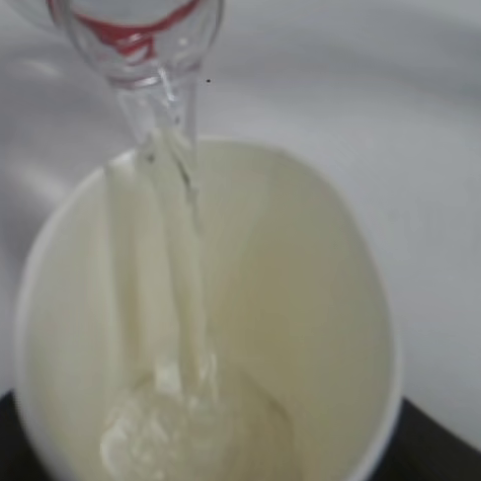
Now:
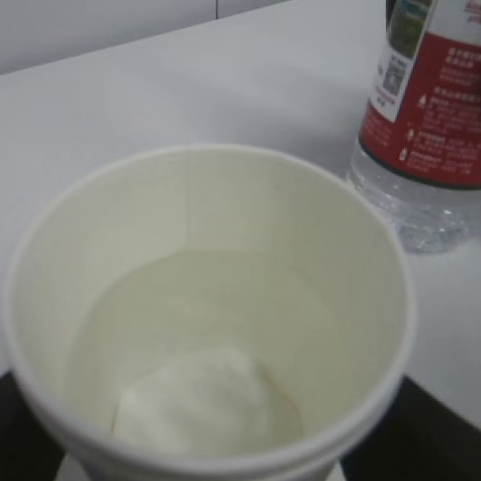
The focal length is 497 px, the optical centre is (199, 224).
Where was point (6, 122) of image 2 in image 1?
out of view
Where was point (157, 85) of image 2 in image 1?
out of view
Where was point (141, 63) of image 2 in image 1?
out of view
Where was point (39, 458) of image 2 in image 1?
on the gripper
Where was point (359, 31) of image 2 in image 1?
out of view
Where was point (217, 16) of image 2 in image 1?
out of view
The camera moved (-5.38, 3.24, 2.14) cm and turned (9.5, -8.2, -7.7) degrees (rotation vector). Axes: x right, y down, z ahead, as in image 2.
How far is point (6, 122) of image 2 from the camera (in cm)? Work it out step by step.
In image 1: out of view, so can't triangulate
Depth by eye ~ 29.7 cm
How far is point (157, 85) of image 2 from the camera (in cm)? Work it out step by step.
In image 1: out of view, so can't triangulate
Depth by eye ~ 34.5 cm
